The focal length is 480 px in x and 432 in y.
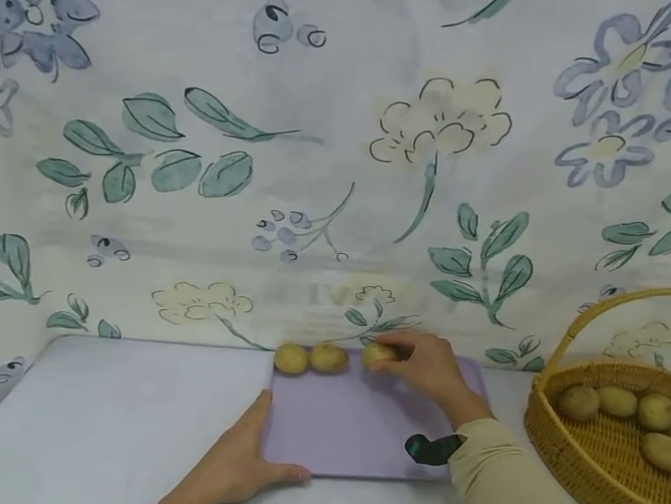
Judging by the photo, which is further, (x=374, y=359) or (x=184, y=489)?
(x=374, y=359)

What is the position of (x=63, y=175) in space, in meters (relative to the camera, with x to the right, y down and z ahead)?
(-0.287, -0.088, 0.538)

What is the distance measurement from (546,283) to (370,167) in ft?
0.911

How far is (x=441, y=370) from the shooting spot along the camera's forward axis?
1.796ft

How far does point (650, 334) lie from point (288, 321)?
1.596 ft

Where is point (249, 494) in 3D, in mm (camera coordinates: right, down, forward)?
(-87, 273, 470)

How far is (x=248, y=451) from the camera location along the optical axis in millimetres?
487

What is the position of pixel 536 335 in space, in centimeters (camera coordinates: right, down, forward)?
(28.0, 12.8, 63.7)

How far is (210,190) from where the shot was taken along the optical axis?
0.516 meters

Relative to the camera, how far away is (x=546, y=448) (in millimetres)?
538

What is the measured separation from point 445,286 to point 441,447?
0.215 m

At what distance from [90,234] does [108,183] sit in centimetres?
8.9

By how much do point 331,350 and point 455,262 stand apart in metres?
0.225

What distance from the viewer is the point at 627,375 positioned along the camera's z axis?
1.998ft

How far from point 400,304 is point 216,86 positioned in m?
0.352

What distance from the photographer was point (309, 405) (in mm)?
601

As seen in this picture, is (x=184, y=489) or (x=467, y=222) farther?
(x=467, y=222)

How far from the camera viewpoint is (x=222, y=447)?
48.7 cm

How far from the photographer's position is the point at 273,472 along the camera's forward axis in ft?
1.601

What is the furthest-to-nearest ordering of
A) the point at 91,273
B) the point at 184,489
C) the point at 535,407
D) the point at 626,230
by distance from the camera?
the point at 91,273
the point at 535,407
the point at 626,230
the point at 184,489

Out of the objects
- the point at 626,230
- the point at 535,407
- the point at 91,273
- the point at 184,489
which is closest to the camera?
the point at 184,489

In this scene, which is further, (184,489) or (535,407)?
(535,407)

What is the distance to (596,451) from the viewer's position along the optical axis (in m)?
0.555
